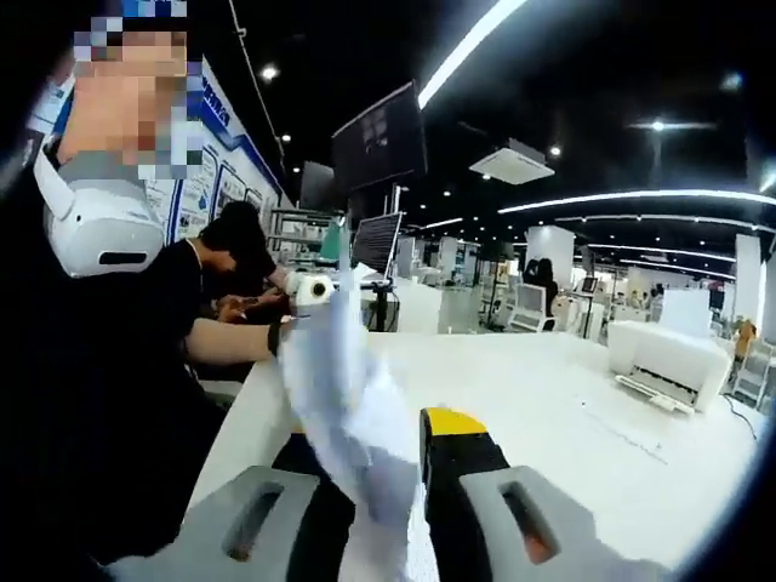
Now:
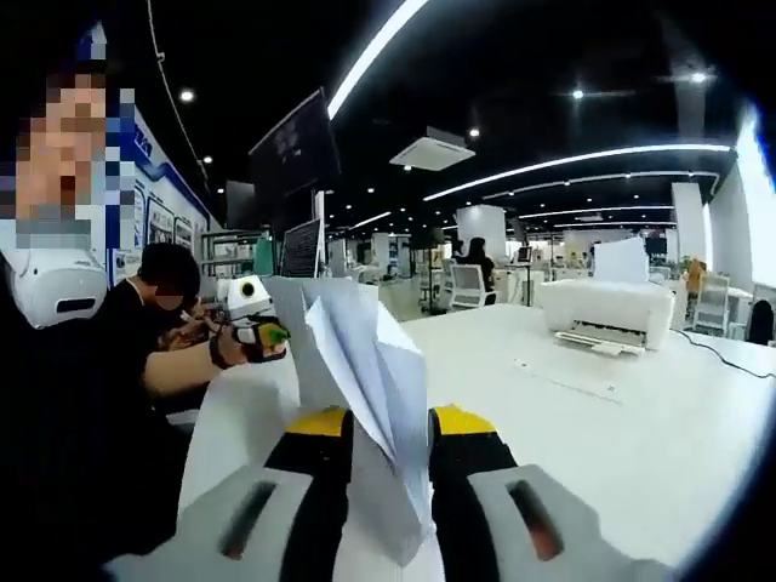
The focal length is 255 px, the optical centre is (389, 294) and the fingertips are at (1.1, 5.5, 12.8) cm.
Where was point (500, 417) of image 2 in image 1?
[543, 452]
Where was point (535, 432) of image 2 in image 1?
[582, 475]
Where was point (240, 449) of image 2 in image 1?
[263, 444]
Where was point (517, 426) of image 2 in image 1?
[564, 466]
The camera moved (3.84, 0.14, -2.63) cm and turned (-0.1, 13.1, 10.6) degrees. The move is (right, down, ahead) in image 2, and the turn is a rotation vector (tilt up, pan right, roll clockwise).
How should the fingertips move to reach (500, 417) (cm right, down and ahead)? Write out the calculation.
Match in image 1: (543, 452)
Lens distortion: too large to triangulate
Depth: about 30.2 cm
Right of the camera: about 15.5 cm
Down from the camera: about 17.2 cm
Offset = (right, down, depth) - fingertips = (15.5, 17.2, 30.2) - (1.1, 5.5, 12.8) = (14.4, 11.7, 17.4) cm
Would the fingertips close on that exact spot? no
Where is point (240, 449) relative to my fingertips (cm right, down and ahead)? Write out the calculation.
Match in image 1: (263, 444)
Lens distortion: too large to triangulate
Depth: about 23.9 cm
Right of the camera: about -18.9 cm
Down from the camera: about 19.7 cm
Offset = (right, down, depth) - fingertips = (-18.9, 19.7, 23.9) - (1.1, 5.5, 12.8) = (-20.0, 14.2, 11.1) cm
Would the fingertips close on that exact spot? no
